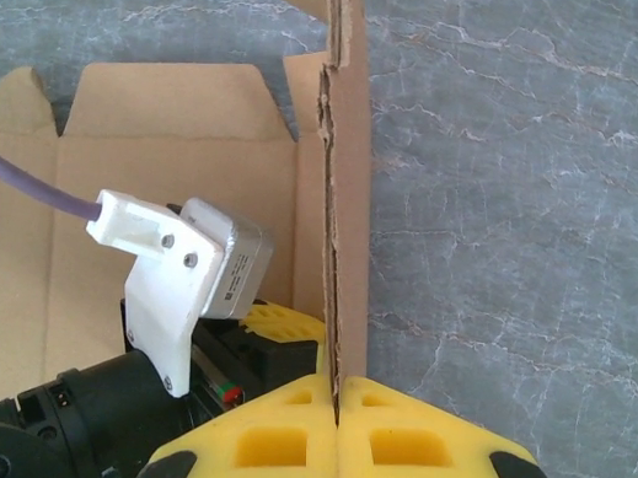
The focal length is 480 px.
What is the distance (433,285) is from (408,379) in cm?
6.1

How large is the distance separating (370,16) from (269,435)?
298mm

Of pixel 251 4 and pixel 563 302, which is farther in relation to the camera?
pixel 251 4

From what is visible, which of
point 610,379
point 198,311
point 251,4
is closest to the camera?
point 198,311

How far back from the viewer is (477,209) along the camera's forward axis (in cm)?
30.1

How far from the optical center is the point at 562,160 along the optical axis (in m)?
0.296

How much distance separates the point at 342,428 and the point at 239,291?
0.456 feet

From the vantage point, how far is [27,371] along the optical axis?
313 mm

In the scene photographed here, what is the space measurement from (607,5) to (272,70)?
8.78 inches

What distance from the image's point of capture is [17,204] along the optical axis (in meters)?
0.327

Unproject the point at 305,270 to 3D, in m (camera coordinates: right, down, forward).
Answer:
(-0.008, 0.020, 0.306)

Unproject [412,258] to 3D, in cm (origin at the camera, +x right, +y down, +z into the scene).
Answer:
(6.0, 1.2, 30.4)

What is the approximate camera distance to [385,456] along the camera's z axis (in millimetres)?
74

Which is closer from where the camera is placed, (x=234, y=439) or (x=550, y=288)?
(x=234, y=439)

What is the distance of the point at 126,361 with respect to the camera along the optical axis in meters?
0.205

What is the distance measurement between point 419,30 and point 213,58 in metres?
0.139

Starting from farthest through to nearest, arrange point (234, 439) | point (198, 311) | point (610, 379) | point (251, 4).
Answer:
point (251, 4) > point (610, 379) > point (198, 311) > point (234, 439)

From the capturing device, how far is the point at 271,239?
0.210 metres

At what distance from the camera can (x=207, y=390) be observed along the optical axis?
0.645ft

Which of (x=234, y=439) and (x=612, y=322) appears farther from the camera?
(x=612, y=322)

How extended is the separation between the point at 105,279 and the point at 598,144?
0.324 metres

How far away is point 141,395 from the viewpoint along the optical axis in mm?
195

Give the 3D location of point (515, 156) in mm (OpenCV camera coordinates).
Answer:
(126, -53, 299)
